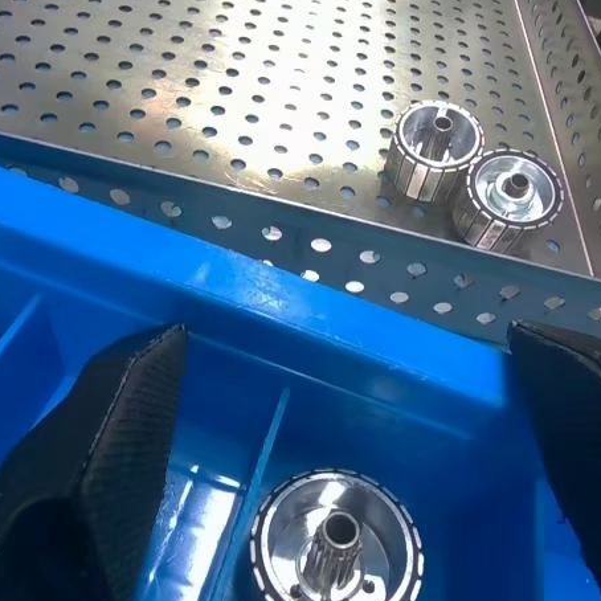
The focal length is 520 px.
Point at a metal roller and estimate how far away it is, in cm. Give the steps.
Location: (438, 139)
Opposite edges: (409, 196), (455, 104)
Size in pixels = sqrt((455 - 409)^2 + (196 - 104)^2) = 103 px
True size: about 4.4 cm
Distance from the camera = focal length * true size / size in pixels = 520 * 4.4 / 103 = 22.2 cm
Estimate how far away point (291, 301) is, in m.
0.102
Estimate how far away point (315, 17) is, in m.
0.304
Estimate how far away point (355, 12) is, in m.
0.317
